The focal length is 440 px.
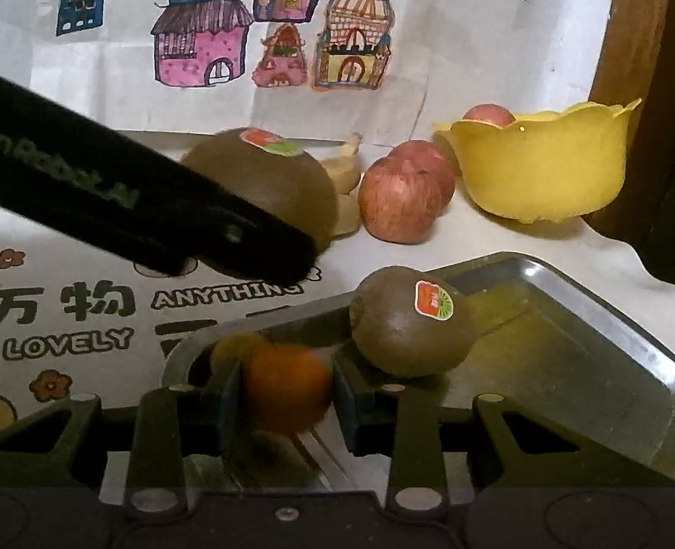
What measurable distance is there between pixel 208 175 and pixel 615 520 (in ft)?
0.452

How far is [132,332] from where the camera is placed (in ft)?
0.679

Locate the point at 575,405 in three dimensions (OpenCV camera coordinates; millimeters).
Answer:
(141, 76, 231)

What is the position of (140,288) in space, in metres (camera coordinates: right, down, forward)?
(-0.109, 0.008, 0.235)

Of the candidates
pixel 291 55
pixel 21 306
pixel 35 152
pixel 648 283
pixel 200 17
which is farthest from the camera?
pixel 648 283

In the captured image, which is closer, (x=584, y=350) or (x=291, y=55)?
(x=584, y=350)

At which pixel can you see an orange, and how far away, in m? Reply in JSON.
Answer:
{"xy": [288, 386], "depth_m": 0.129}

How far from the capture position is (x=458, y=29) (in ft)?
1.407

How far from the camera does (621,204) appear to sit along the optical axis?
1.729ft

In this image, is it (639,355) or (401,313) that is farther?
(639,355)

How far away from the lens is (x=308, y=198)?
0.484 feet

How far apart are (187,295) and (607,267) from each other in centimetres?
40.7

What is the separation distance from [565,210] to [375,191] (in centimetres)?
18.5

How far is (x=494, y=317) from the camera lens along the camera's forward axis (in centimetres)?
29.0

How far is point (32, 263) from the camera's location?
0.226 m

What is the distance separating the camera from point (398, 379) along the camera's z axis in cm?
22.3

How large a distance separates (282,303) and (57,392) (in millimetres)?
133

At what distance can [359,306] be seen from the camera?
8.64 inches
